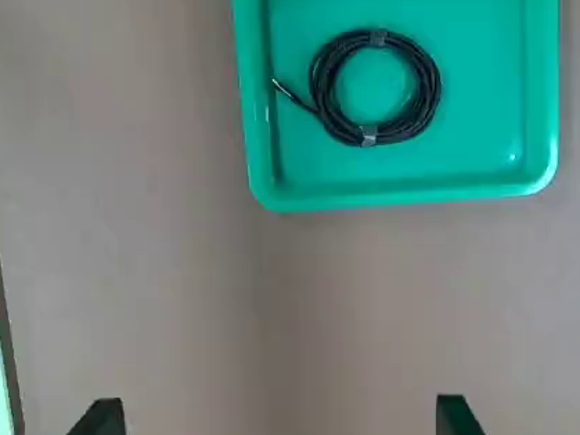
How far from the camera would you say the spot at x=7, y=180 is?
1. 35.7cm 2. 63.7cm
2
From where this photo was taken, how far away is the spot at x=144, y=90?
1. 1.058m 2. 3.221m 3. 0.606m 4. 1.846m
3
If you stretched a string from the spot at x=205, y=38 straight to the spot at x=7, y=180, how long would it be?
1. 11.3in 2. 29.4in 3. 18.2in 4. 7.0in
1
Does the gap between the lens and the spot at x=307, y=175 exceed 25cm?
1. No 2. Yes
2
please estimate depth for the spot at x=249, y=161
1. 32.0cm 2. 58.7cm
2
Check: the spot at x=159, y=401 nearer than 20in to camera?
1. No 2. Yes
1
